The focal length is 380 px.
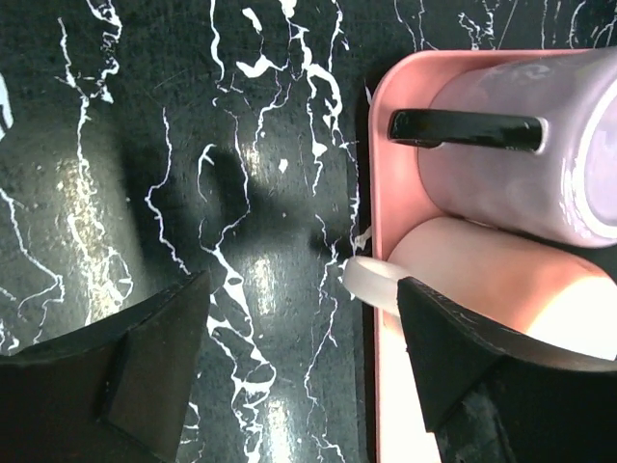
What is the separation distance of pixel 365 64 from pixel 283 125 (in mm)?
55

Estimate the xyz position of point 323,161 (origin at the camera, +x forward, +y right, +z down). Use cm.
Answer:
(20.0, 0.7, -3.9)

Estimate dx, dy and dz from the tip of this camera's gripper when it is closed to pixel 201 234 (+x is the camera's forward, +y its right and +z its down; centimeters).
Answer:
(3.8, -5.2, -1.9)

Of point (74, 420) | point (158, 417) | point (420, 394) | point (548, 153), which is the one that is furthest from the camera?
point (548, 153)

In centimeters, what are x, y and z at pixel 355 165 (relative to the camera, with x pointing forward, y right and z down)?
(20.7, 2.5, -3.8)

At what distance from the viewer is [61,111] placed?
0.507 ft

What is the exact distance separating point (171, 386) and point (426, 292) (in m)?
0.08

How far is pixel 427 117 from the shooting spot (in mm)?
162

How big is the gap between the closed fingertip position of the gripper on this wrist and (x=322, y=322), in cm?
8.3

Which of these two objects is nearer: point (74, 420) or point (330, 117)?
point (74, 420)

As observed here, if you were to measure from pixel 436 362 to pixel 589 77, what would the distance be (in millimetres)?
122

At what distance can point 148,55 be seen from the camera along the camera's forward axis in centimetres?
16.0

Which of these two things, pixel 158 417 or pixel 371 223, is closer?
pixel 158 417

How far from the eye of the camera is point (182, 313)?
0.12 metres

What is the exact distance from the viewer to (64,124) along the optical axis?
0.16m

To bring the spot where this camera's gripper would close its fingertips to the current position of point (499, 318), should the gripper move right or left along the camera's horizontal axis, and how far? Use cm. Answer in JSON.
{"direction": "right", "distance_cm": 8.0}

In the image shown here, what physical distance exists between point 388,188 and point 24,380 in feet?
0.62

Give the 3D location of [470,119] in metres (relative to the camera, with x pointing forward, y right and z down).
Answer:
(0.152, 0.066, -0.047)

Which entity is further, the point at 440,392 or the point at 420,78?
the point at 420,78

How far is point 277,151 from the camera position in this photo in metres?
0.19

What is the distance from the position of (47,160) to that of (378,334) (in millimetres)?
191

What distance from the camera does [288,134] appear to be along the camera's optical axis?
19.0 centimetres

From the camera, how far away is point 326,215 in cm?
20.8

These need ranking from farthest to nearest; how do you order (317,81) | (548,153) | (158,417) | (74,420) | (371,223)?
(371,223), (317,81), (548,153), (158,417), (74,420)

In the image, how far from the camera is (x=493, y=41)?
8.57 inches

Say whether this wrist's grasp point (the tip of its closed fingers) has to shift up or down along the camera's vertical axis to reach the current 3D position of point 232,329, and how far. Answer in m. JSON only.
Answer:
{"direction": "down", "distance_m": 0.032}

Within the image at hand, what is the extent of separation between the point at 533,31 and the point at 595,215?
0.454ft
